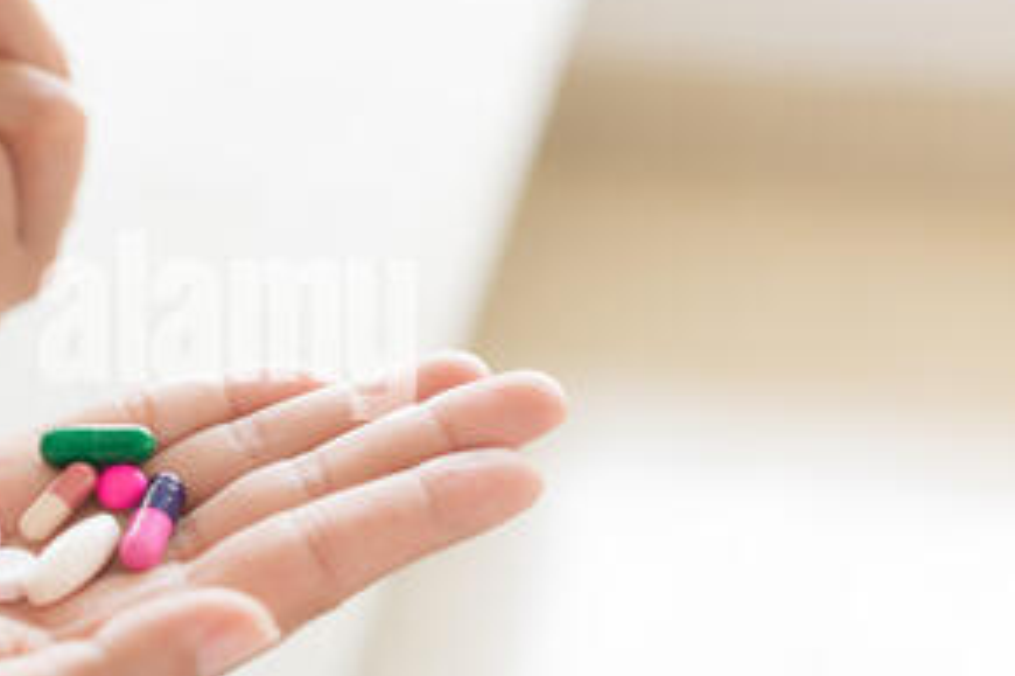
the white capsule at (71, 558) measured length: 21 millimetres
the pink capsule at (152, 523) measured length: 18 millimetres
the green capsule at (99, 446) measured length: 21 millimetres
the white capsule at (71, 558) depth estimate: 473 millimetres
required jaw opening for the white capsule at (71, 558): 9 millimetres
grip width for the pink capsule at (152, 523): 7 millimetres
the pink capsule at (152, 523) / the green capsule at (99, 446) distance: 31 millimetres
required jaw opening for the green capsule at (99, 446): 7 millimetres
